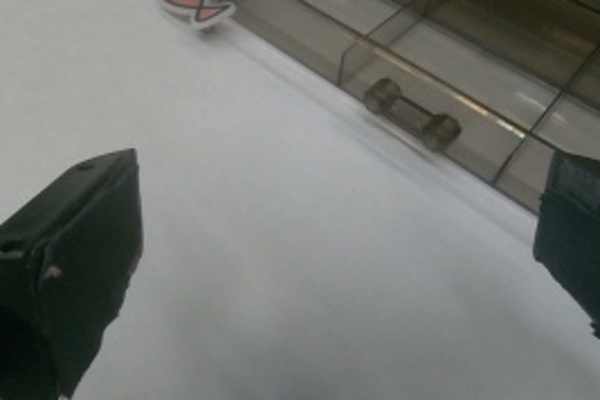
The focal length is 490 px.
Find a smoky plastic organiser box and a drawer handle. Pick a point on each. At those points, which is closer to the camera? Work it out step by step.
Smoky plastic organiser box: pixel (535, 25), depth ≈ 20.4 cm
Drawer handle: pixel (437, 129), depth ≈ 16.9 cm
Depths: 16.9 < 20.4
Answer: drawer handle
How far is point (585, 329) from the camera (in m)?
0.144
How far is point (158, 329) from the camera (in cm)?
13.7
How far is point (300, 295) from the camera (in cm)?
14.6
